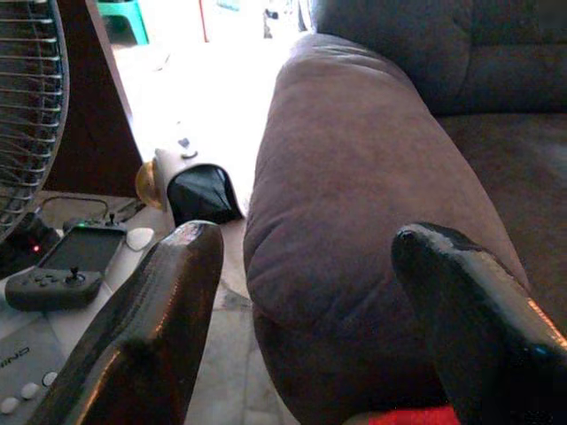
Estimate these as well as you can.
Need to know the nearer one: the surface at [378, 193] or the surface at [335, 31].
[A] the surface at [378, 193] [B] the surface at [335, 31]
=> [A] the surface at [378, 193]
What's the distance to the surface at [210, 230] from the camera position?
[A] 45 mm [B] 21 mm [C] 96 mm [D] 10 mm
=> [C] 96 mm
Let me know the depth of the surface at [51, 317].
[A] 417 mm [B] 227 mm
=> [A] 417 mm
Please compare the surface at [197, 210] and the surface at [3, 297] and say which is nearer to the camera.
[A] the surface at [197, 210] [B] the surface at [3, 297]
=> [B] the surface at [3, 297]
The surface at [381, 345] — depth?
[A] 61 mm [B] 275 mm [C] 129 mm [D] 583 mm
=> [B] 275 mm
